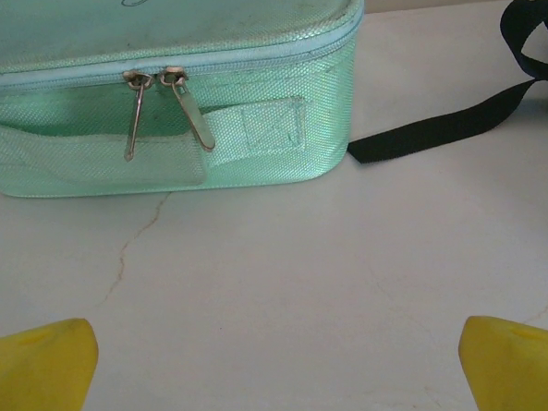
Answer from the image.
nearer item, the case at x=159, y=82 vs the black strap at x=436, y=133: The case
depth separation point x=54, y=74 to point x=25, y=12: 0.06 m
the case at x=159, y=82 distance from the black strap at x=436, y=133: 0.17 m
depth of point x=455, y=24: 0.33 m
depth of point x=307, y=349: 0.16 m
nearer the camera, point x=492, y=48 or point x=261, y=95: Point x=261, y=95
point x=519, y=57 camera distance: 0.22 m
